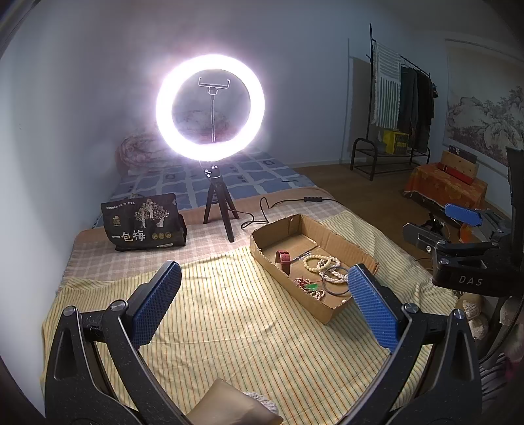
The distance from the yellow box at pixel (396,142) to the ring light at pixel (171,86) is 2374 millimetres.
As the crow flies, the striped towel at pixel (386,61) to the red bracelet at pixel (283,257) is 2294 millimetres.
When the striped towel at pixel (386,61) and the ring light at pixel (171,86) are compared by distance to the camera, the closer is the ring light.
